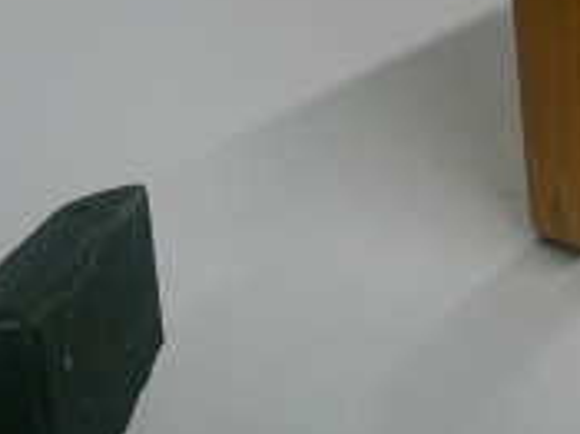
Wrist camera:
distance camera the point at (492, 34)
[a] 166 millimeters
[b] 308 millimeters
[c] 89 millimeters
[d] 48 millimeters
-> [b] 308 millimeters
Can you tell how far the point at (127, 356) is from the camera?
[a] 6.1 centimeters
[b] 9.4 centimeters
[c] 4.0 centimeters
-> [b] 9.4 centimeters
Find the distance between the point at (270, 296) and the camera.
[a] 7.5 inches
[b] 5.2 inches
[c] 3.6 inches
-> [a] 7.5 inches
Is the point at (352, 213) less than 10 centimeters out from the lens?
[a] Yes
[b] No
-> [b] No
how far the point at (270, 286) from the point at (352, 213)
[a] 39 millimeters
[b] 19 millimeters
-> [a] 39 millimeters
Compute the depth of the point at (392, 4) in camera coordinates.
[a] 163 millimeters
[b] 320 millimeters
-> [b] 320 millimeters
